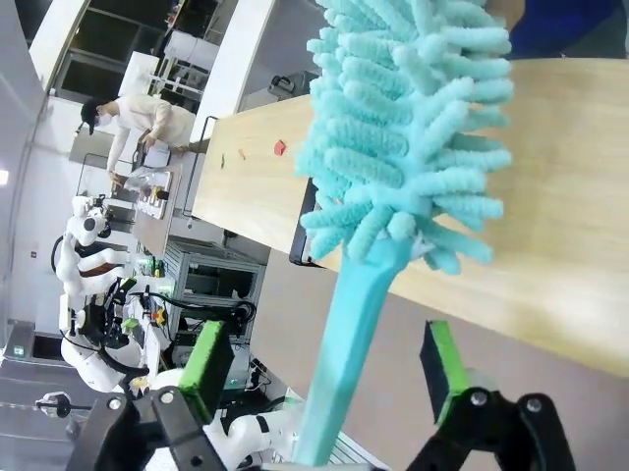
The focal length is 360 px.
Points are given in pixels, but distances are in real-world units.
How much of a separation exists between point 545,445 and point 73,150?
6.186 meters

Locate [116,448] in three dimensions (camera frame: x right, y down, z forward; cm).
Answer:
(-5.4, 5.7, 7.6)

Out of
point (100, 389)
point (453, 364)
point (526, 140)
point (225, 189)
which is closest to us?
point (453, 364)

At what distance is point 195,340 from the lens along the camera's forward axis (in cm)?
226.4

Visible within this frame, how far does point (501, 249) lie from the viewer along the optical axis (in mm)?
213

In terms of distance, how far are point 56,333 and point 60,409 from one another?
13.562 ft

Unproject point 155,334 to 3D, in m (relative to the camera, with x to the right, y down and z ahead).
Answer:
(-1.053, 0.606, 2.151)

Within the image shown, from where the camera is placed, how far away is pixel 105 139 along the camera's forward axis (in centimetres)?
489.3

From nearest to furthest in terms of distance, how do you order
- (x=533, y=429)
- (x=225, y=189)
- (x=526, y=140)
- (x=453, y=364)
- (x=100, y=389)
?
(x=533, y=429) → (x=453, y=364) → (x=526, y=140) → (x=225, y=189) → (x=100, y=389)

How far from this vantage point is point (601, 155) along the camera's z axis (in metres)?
0.162

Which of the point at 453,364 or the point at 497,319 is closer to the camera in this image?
the point at 453,364

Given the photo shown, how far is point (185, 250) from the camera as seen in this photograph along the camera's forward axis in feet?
7.159

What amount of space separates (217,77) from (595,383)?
2063mm

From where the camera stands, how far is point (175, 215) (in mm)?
1983

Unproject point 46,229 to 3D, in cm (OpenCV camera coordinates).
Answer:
(-427.7, -21.9, 455.5)

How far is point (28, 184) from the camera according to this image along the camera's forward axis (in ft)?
14.013

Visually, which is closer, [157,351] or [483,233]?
[483,233]

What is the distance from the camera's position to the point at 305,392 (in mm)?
845

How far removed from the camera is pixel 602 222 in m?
0.160

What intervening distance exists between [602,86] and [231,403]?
2.421 meters

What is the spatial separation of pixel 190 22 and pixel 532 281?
18.748 feet

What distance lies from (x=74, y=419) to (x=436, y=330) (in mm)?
2816
